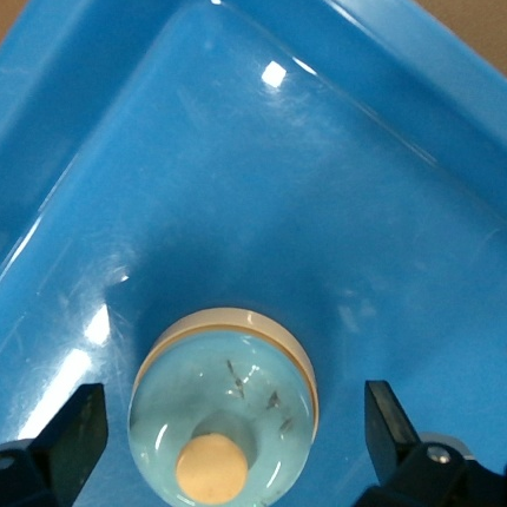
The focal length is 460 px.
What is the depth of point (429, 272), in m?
0.161
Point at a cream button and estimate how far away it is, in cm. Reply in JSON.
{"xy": [212, 469], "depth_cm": 12.5}
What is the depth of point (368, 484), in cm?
17.3
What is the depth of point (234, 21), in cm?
15.0
